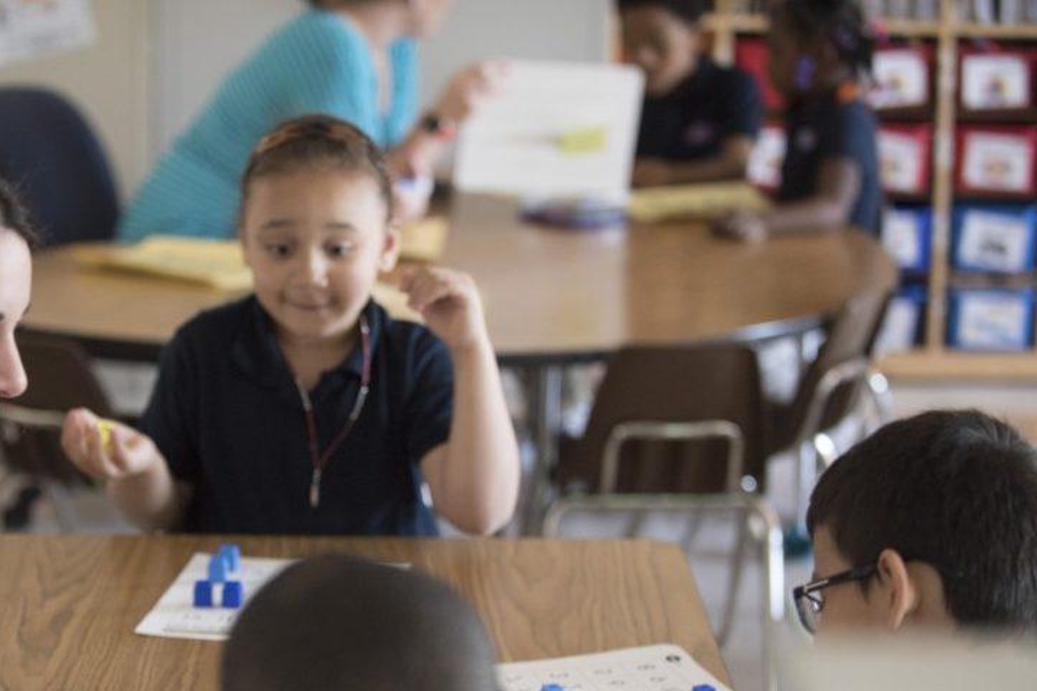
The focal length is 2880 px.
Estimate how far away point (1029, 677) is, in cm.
167.1
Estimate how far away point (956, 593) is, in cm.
252.9
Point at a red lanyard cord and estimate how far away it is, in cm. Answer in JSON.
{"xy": [348, 423], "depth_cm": 346.6}
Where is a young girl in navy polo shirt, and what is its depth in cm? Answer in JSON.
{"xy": [319, 374], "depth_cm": 347.8}
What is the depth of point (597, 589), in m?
3.163
